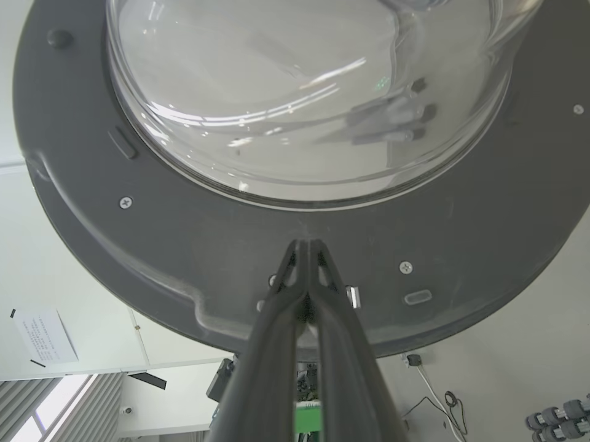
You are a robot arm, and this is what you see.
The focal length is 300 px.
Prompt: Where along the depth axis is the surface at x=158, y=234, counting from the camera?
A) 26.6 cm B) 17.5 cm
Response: B) 17.5 cm

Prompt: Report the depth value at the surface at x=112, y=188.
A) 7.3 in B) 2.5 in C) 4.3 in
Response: A) 7.3 in

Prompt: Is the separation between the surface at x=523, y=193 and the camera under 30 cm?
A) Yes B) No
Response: A) Yes

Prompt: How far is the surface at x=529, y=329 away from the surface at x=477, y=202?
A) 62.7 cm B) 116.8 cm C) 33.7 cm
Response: A) 62.7 cm

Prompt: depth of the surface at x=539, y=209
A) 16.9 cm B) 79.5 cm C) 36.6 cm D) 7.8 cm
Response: A) 16.9 cm

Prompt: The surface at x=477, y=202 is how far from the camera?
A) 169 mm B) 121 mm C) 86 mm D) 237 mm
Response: A) 169 mm

